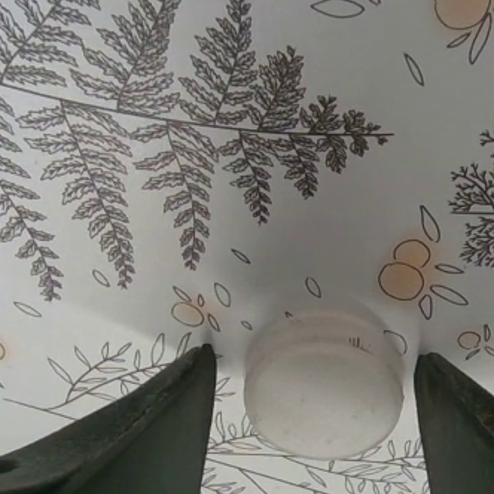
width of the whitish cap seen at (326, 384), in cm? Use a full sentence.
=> The width of the whitish cap seen at (326, 384) is 3.9 centimetres.
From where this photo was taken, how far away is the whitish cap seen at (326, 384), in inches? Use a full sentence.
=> The camera sees the whitish cap seen at (326, 384) at a depth of 5.4 inches.
